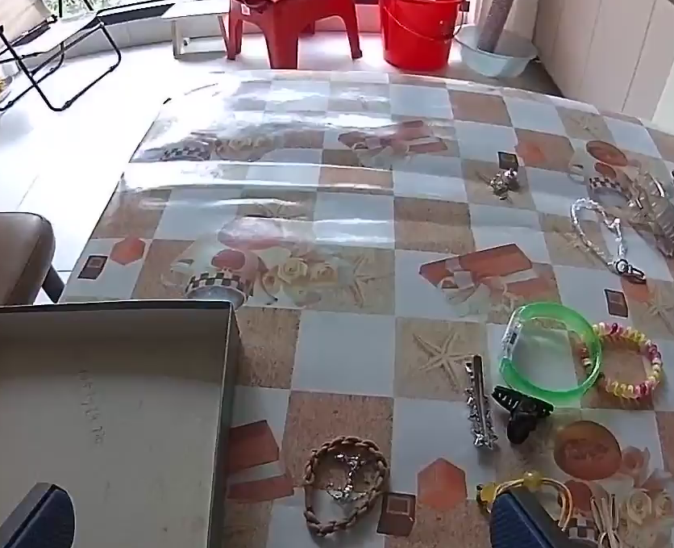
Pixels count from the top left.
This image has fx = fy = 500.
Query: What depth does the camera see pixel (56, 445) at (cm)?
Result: 27.1 centimeters or so.
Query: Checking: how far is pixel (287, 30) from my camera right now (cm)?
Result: 156.5 centimeters or so.
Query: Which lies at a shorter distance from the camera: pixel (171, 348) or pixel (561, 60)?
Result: Pixel (171, 348) sits closer.
